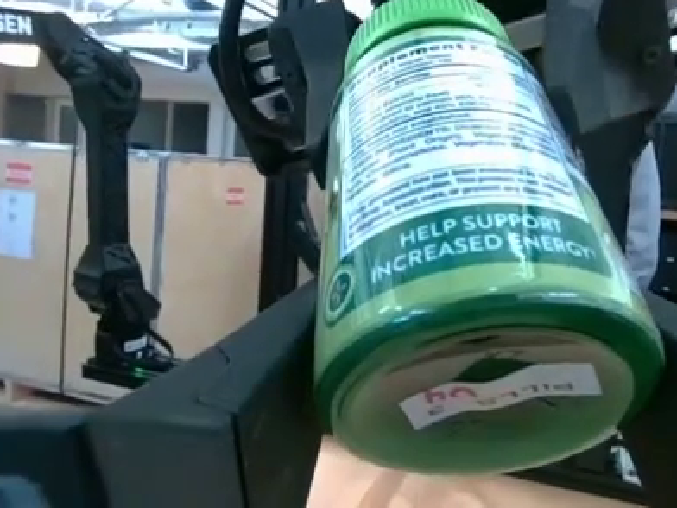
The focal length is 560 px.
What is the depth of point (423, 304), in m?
0.07
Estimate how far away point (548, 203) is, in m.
0.08
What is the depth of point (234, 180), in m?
2.46
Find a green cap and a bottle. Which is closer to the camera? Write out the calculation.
Green cap: pixel (429, 7), depth: about 12.9 cm
Bottle: pixel (491, 358), depth: about 7.4 cm
Compare the depths: 7.4 < 12.9
Closer: bottle
